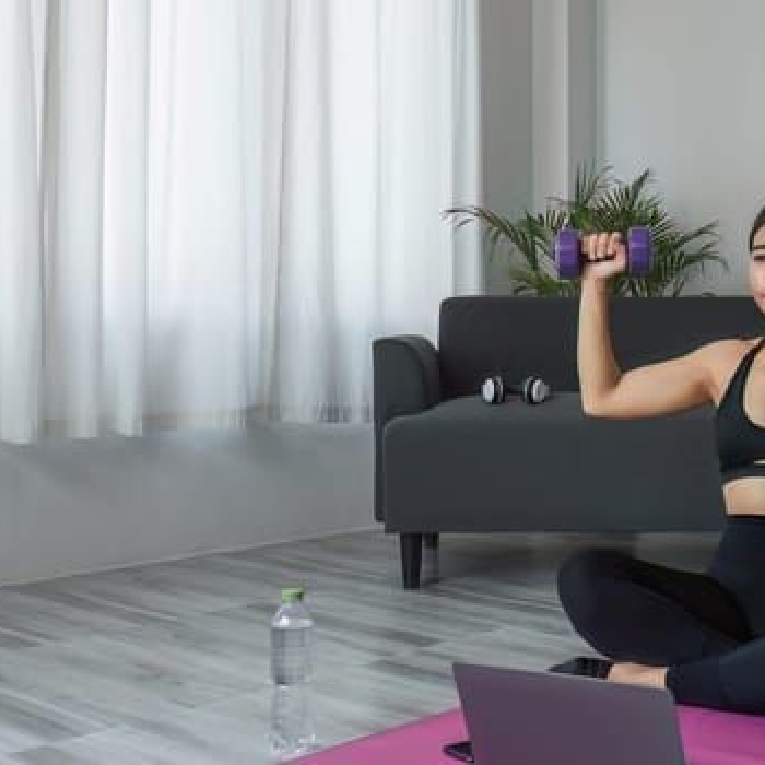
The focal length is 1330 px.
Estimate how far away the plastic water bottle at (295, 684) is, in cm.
223.6
